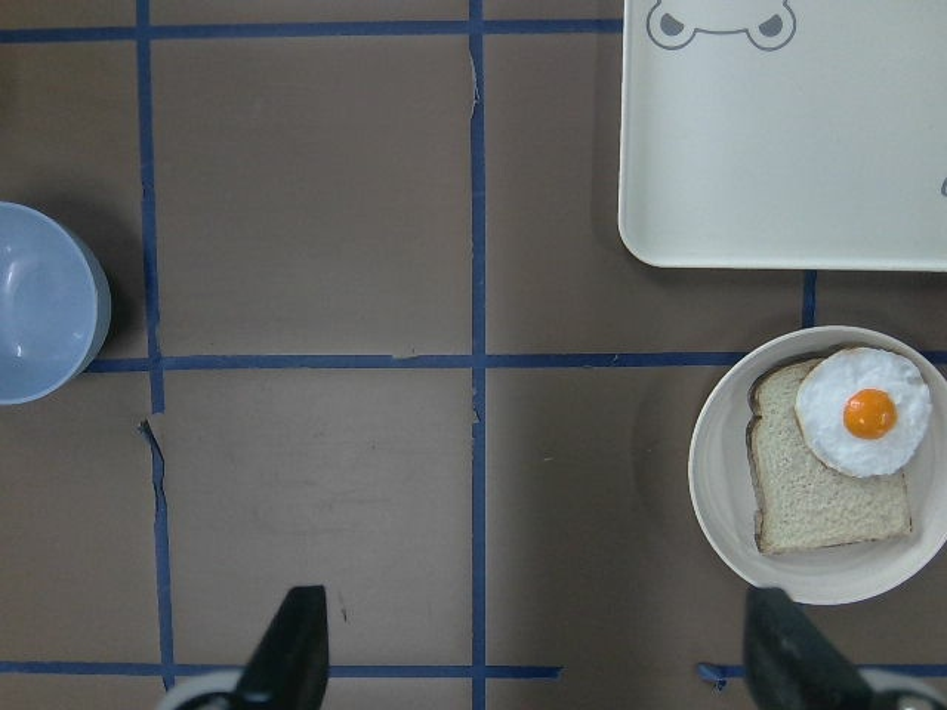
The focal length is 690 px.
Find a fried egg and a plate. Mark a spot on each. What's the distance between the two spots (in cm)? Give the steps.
Fried egg: at (863, 403), depth ≈ 47.2 cm
Plate: at (847, 573), depth ≈ 49.6 cm
Offset in the image plane ≈ 12.5 cm
Depth offset = 49.6 - 47.2 = 2.4 cm
Distance = √(offset in the image plane² + depth offset²) = √(12.5² + 2.4²) = 12.7 cm
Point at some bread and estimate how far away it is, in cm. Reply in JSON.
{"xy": [814, 506], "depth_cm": 48.8}
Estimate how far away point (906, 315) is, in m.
0.497
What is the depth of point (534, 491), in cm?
51.0
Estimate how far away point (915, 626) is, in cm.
51.3
